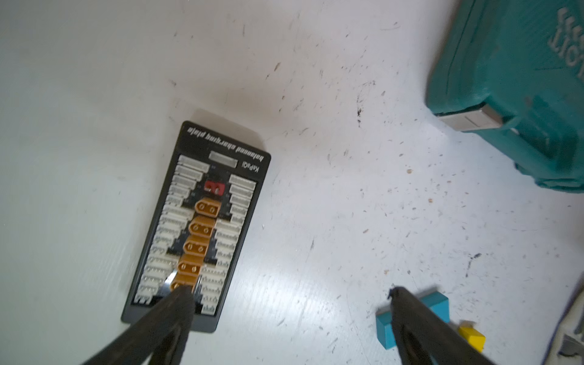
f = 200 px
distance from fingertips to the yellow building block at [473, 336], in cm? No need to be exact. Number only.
32
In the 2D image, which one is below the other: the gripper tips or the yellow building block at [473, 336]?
the yellow building block at [473, 336]
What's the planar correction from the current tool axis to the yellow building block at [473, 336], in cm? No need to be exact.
right: 23, down: 20
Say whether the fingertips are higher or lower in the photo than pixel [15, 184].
lower
